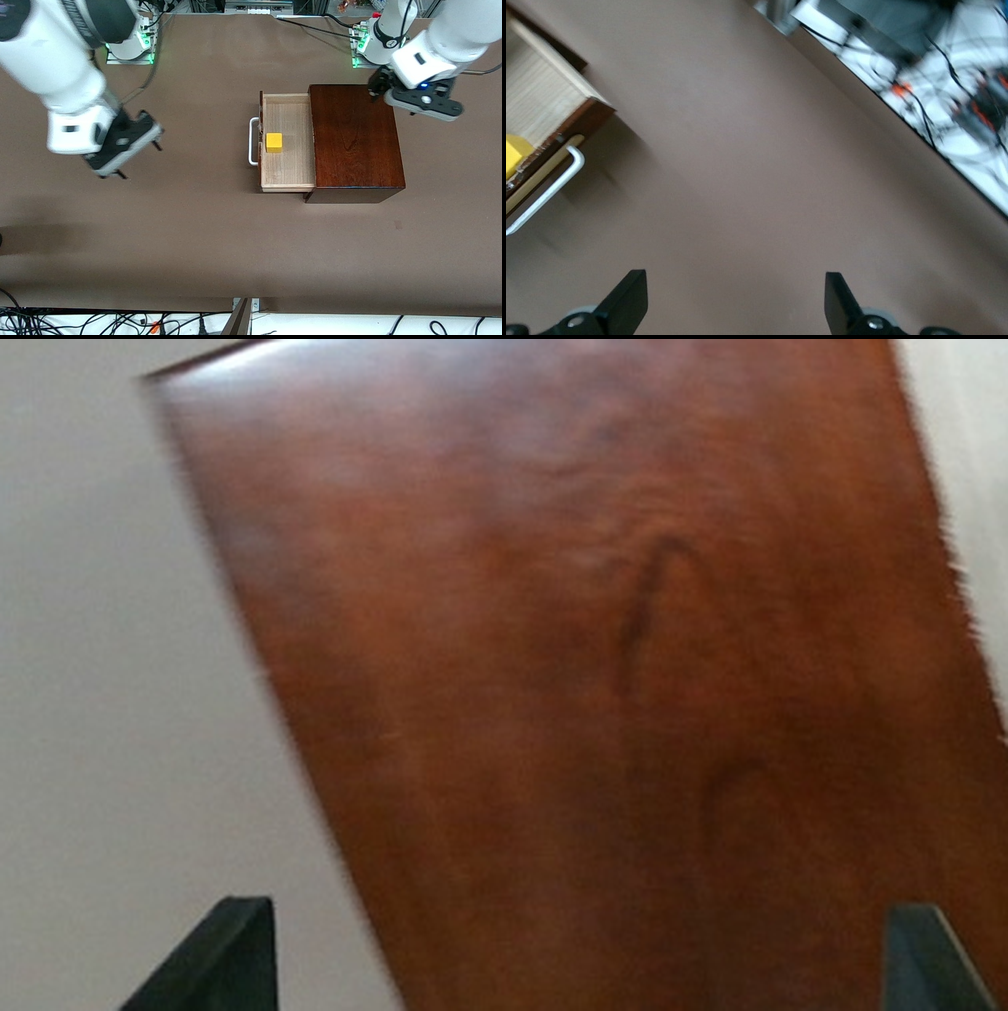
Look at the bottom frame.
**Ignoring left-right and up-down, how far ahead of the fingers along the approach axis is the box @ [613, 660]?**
approximately 21.5 cm

